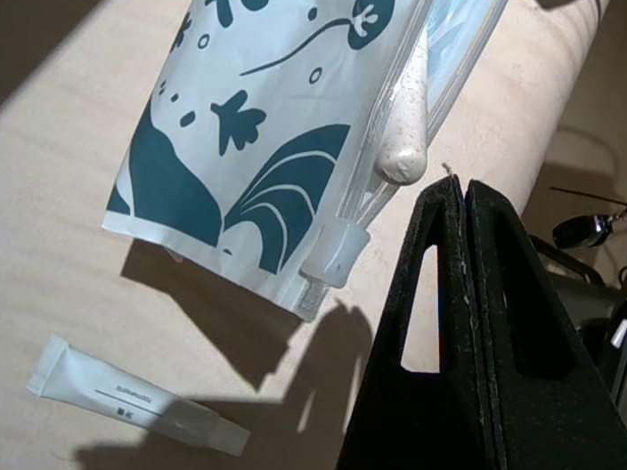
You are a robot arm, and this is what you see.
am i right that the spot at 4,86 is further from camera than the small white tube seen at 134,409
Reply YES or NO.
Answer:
YES
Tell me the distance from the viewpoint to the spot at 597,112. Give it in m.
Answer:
1.224 m
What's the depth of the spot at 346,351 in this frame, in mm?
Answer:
229 mm
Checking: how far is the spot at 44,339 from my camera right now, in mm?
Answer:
215 mm
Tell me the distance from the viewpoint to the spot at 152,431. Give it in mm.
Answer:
210 mm
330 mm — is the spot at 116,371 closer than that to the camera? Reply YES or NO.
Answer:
YES
